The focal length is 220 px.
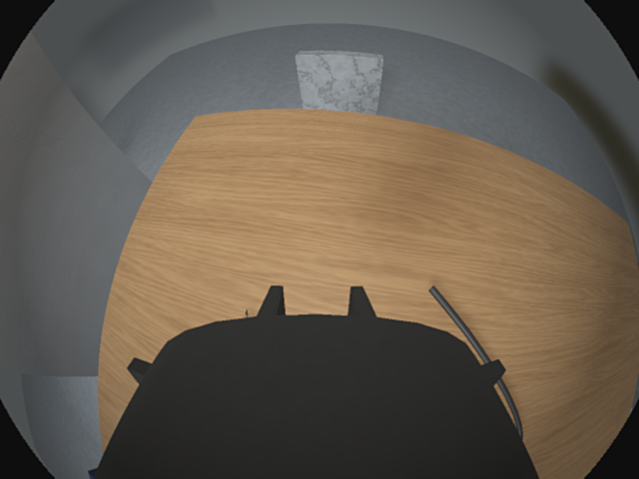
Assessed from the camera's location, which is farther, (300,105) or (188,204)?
(300,105)

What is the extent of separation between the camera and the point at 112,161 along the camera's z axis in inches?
13.51

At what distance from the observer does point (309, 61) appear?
955mm

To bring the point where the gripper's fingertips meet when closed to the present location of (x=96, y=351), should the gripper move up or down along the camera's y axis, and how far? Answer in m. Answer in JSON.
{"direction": "down", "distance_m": 0.264}

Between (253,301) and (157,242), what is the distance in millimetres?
123

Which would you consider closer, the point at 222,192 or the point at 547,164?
the point at 222,192

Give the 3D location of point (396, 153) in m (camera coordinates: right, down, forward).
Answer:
(0.076, -0.085, 0.199)

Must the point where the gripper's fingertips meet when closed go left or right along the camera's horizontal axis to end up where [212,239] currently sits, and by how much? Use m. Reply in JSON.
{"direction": "left", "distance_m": 0.092}

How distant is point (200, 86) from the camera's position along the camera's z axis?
6.116 feet

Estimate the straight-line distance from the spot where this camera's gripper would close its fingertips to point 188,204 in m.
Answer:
0.177

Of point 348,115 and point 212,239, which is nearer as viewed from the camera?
point 212,239

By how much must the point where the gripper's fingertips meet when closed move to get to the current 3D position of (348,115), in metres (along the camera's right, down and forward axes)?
(0.035, -0.168, 0.133)

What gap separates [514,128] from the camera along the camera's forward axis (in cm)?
134.4

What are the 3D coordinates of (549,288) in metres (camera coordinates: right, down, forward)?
(0.232, 0.050, 0.133)

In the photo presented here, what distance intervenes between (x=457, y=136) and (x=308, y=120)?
0.178 metres

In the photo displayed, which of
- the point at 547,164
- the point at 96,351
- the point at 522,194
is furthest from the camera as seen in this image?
the point at 547,164

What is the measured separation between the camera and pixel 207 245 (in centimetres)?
17.5

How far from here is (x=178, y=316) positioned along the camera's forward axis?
0.500 ft

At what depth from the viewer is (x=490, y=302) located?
0.139 metres

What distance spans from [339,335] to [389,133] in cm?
23.7

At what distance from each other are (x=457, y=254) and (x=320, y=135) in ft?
0.572

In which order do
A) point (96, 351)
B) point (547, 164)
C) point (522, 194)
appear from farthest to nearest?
1. point (547, 164)
2. point (96, 351)
3. point (522, 194)

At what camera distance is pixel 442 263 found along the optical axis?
6.11 inches

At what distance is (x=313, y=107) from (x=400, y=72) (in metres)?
1.231

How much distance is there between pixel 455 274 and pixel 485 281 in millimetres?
32

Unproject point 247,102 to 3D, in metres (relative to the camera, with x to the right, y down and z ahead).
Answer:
(-0.615, -1.167, 1.567)

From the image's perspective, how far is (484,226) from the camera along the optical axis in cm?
16.4
